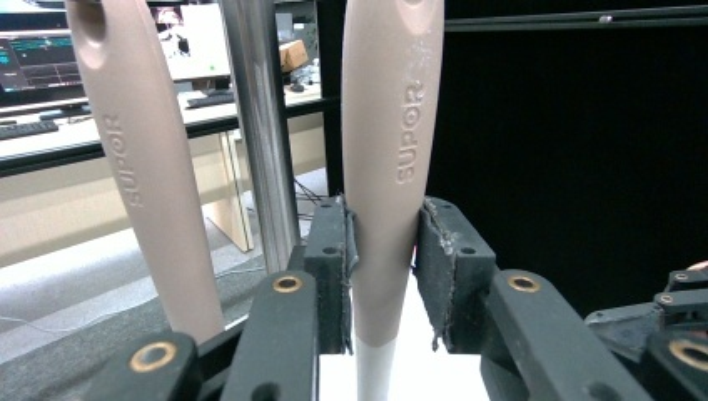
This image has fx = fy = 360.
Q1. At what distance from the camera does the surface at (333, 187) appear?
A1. Close to 1.61 metres.

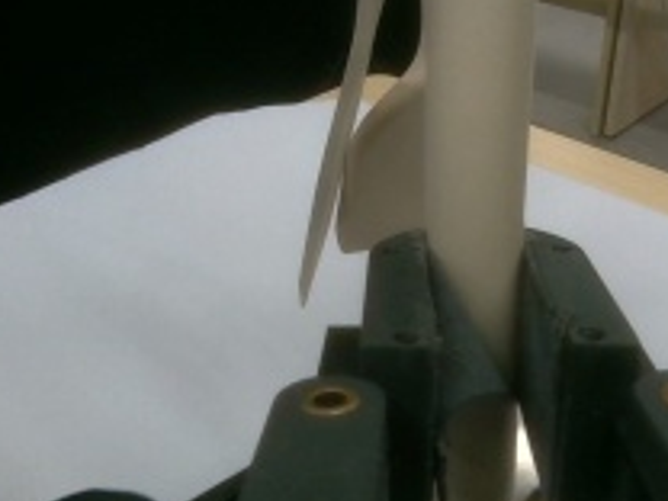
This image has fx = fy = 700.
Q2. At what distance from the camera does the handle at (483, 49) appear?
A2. Close to 0.09 metres.

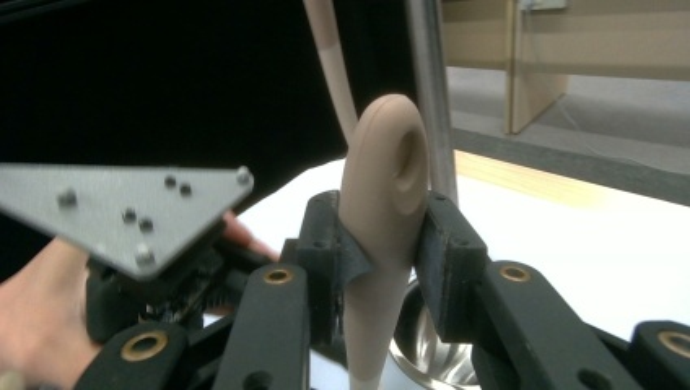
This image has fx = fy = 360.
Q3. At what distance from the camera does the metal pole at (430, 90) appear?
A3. Close to 0.21 metres.

